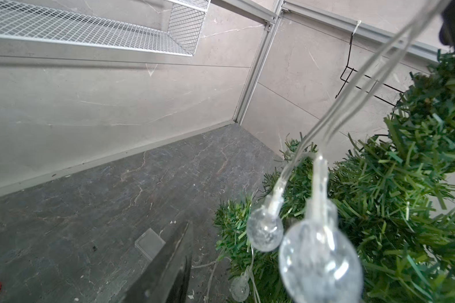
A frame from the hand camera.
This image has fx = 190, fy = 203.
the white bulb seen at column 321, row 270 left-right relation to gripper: Right
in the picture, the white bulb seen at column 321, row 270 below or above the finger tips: Below
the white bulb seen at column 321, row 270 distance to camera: 6.3 cm
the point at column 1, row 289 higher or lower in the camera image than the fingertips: Lower
